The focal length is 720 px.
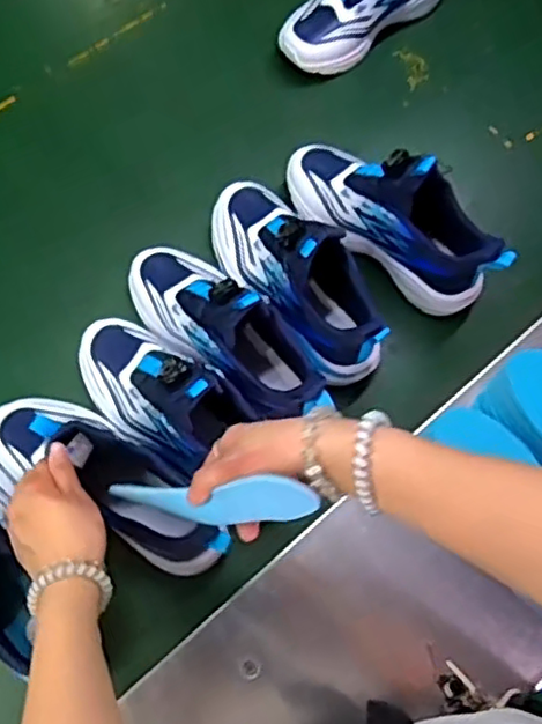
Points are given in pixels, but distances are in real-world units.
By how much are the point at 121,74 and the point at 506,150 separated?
46.9 centimetres

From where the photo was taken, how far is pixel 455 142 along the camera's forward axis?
87.5 centimetres

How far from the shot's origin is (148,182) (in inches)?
33.89

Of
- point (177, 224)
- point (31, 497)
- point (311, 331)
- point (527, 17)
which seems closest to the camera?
point (31, 497)

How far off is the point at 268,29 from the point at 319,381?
51.3 centimetres

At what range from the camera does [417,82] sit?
0.89 metres

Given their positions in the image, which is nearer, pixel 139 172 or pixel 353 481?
pixel 353 481

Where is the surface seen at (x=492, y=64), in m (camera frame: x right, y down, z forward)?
(0.263, -0.355, 0.909)

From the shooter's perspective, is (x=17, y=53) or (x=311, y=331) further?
(x=17, y=53)

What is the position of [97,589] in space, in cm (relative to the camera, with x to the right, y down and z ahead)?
(-12.3, 16.0, 49.6)

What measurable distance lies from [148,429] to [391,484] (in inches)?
11.71

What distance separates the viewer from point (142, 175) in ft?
2.83

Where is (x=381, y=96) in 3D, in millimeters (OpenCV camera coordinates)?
(130, -315, 891)

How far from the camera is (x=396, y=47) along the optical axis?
0.91m

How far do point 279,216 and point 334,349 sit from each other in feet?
0.49

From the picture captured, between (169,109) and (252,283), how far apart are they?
29.4 cm

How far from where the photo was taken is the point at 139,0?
917mm

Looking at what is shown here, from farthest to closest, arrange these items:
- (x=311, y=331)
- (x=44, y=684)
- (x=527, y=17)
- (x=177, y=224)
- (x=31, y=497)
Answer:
(x=527, y=17) → (x=177, y=224) → (x=311, y=331) → (x=31, y=497) → (x=44, y=684)

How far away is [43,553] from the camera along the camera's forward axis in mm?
513

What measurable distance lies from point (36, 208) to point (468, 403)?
51.2 cm

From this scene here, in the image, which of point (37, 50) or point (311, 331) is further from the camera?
point (37, 50)

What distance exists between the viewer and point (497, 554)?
1.385ft

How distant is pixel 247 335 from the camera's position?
74.9cm
